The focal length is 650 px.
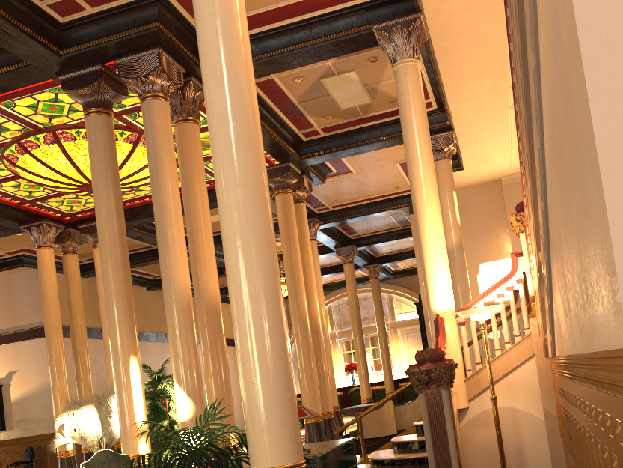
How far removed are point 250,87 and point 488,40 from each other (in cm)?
694

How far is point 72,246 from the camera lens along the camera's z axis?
15642mm

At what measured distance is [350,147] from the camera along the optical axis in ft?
42.6

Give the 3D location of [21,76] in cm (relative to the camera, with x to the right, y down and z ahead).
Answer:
(-371, -194, 910)

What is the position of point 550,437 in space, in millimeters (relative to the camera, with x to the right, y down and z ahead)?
(2869, 2382, 7254)

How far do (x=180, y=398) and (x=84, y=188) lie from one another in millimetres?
5704

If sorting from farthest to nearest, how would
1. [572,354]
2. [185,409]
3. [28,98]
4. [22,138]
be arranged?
1. [22,138]
2. [28,98]
3. [185,409]
4. [572,354]

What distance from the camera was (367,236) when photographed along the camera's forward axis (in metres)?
21.7

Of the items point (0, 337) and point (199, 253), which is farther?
point (0, 337)

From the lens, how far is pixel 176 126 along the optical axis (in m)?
9.65

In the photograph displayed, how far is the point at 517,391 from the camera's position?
7.65m

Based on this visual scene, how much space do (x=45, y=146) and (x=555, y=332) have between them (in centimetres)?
882

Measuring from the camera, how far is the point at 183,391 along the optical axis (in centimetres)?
794

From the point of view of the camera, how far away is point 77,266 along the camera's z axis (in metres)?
15.6

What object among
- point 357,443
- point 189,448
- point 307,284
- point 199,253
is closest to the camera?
point 189,448

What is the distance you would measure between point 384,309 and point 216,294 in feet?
69.1

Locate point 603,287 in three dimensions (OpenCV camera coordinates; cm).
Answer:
(124, 22, 267)

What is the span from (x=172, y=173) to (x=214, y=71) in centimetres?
426

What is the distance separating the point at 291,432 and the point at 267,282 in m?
0.98

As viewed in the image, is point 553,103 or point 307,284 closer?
point 553,103

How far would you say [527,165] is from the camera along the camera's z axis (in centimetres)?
546

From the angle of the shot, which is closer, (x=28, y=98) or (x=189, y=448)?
(x=189, y=448)

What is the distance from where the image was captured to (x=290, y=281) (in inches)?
508
